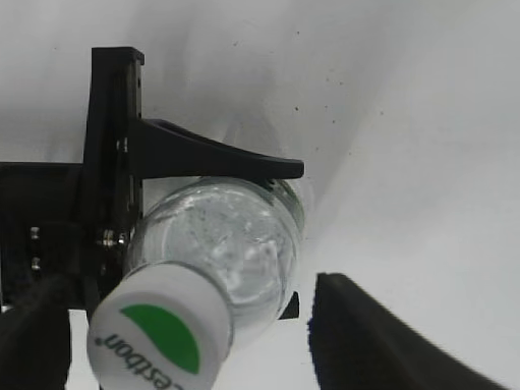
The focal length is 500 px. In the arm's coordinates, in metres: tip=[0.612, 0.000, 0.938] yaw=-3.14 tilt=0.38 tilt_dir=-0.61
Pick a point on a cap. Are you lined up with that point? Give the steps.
Cap: at (159, 338)
Spot straight below the gripper: (192, 313)
Error right in the image ≈ -0.001 m
Error up in the image ≈ 0.002 m
Image right, in the arm's axes = (cos(yaw), sin(yaw)) = (cos(-3.14), sin(-3.14)) = (-1.000, -0.002)
Image up, in the arm's axes = (-sin(yaw), cos(yaw)) = (0.002, -1.000)
Move = error right · image right + error up · image up = -0.001 · (-1.000, -0.002) + 0.002 · (0.002, -1.000) = (0.001, -0.002) m
Goal = tip + move = (0.612, 0.000) + (0.001, -0.002) = (0.613, -0.002) m
Distance to move = √(0.001² + (-0.002)²) = 0.002 m
Lined up (within 0.02 m)? 0.002 < 0.02, so yes
